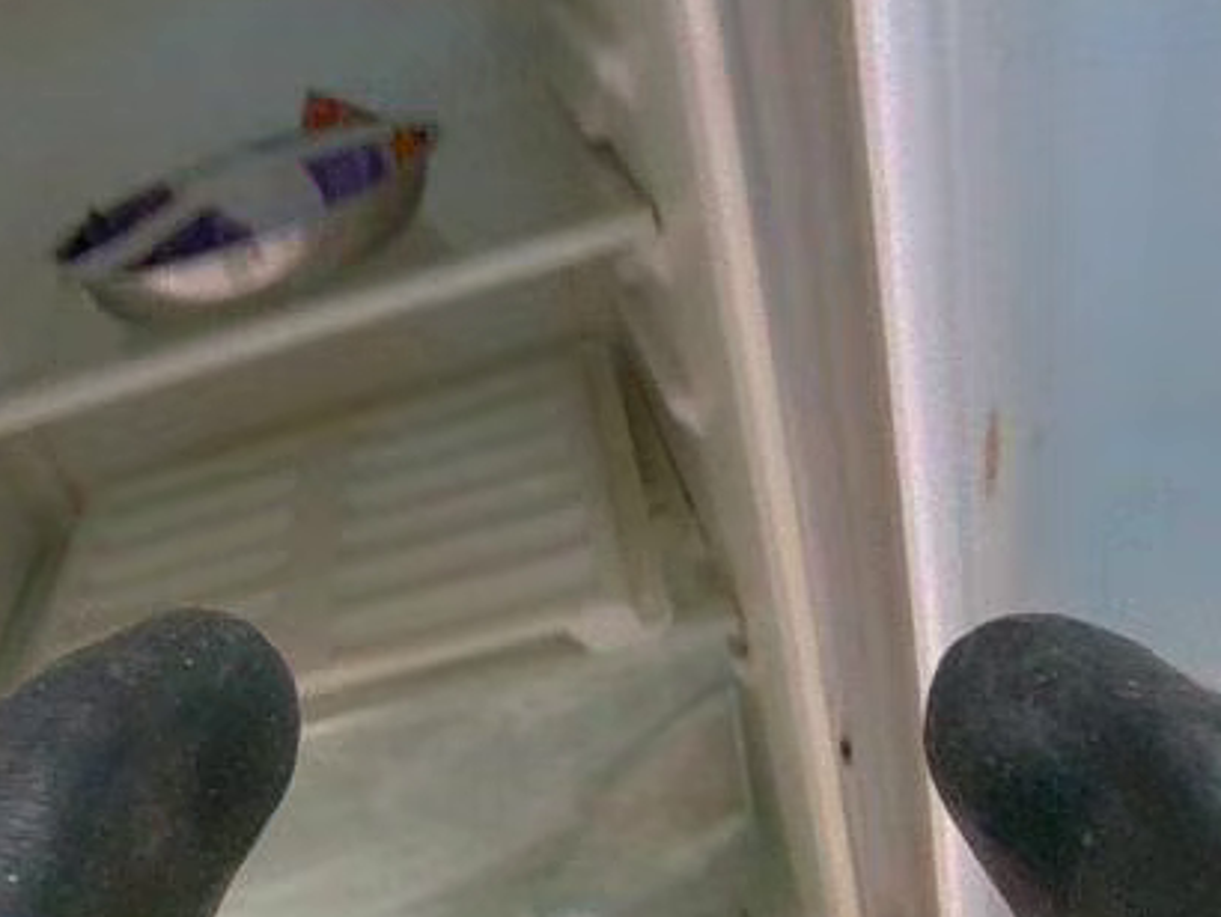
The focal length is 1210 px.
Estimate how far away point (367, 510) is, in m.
0.621
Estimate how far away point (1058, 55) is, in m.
0.198
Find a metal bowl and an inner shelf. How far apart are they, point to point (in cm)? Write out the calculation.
Metal bowl: at (251, 209), depth ≈ 46.4 cm
Inner shelf: at (150, 376), depth ≈ 45.4 cm
Gap in the image plane ≈ 7.5 cm
Depth gap = 46.4 − 45.4 = 1.0 cm
Straight-line distance = √(gap in the image plane² + depth gap²) = √(7.5² + 1.0²) = 7.6 cm
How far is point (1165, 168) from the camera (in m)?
0.209
